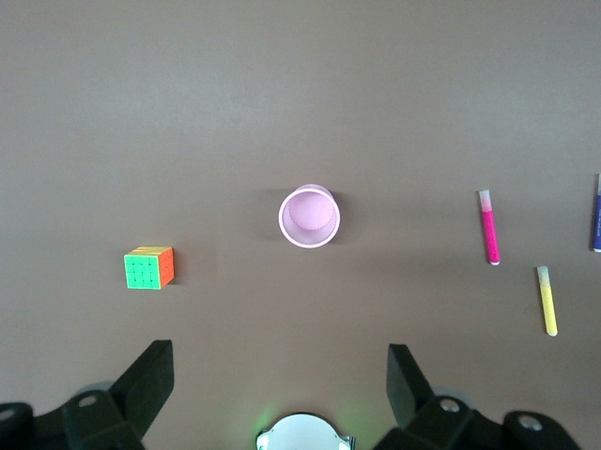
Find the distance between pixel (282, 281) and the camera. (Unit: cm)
66.5 cm
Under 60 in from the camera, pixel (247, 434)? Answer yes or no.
yes
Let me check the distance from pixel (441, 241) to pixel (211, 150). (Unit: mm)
427 mm
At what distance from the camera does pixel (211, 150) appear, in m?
0.622 m
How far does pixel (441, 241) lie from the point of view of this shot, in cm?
63.0 cm
